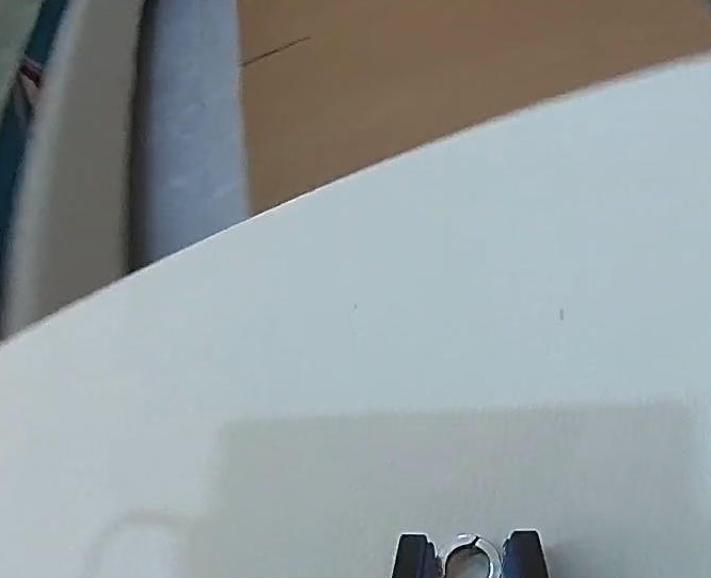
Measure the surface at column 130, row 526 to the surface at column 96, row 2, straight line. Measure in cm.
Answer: About 90.8 cm.
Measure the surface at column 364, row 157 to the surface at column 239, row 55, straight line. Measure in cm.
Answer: About 37.0 cm.
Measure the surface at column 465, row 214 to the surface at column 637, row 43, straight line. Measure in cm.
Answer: About 74.0 cm.
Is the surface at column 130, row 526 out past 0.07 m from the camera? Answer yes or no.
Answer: Yes.
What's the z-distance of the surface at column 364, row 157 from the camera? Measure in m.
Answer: About 0.797 m.
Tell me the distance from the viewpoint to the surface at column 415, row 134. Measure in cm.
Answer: About 78.9 cm.
